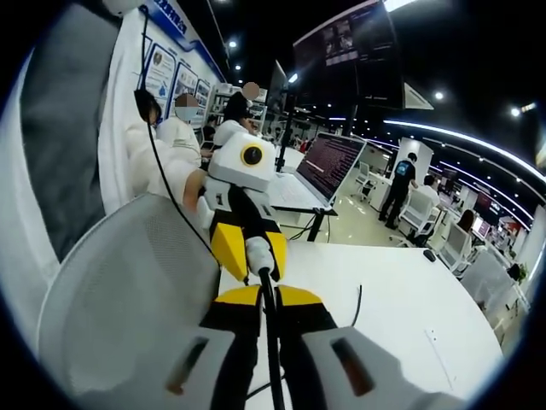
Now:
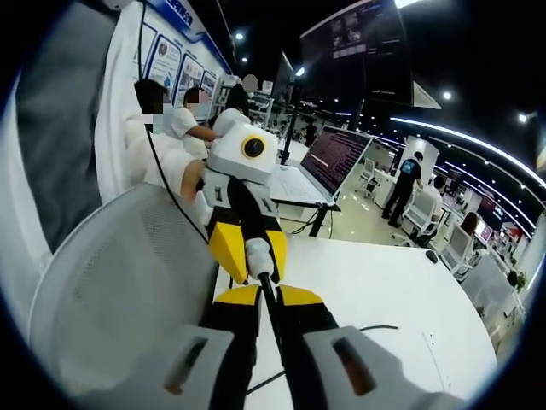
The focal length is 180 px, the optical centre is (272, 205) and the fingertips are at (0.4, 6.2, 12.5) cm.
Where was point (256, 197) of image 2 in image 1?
[255, 203]
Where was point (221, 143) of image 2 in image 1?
[221, 152]
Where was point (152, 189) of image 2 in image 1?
[155, 198]
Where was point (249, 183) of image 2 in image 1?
[249, 190]
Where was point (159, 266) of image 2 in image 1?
[162, 273]
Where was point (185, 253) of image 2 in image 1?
[188, 260]
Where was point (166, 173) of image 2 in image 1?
[170, 182]
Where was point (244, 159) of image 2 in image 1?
[243, 167]
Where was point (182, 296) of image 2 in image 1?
[184, 302]
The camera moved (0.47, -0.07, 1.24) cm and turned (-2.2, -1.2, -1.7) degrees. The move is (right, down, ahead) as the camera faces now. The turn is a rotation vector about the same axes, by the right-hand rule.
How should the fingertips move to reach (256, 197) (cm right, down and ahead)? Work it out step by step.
Same point in image 1: (255, 203)
Lens distortion: small
With the camera's turn undone = (255, 203) rotated by (2.2, 1.2, 1.7) degrees = (259, 196)
Shift in x = 259 - 256 = 3 px, too small to triangulate
Estimated depth ≈ 18.1 cm
Right of the camera = (x - centre x) · depth / focal length = (256 - 272) · 18.1 / 180 = -1.6 cm
Down from the camera = (y - centre y) · depth / focal length = (197 - 205) · 18.1 / 180 = -0.8 cm
From the fingertips = (right, down, depth) - fingertips = (-1.6, -0.8, 18.1) - (0.4, 6.2, 12.5) = (-2.0, -7.0, 5.6) cm
If I closed now, would that point be between the fingertips? no
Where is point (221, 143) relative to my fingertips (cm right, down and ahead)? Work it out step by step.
Same point in image 1: (221, 152)
Lens distortion: small
With the camera's turn undone = (221, 152) rotated by (2.2, 1.2, 1.7) degrees = (226, 143)
Shift in x = 226 - 221 = 5 px, too small to triangulate
Estimated depth ≈ 17.2 cm
Right of the camera ≈ -5.3 cm
Down from the camera ≈ -6.5 cm
From the fingertips = (right, down, depth) - fingertips = (-5.3, -6.5, 17.2) - (0.4, 6.2, 12.5) = (-5.7, -12.7, 4.7) cm
If I closed now, would that point be between the fingertips? no
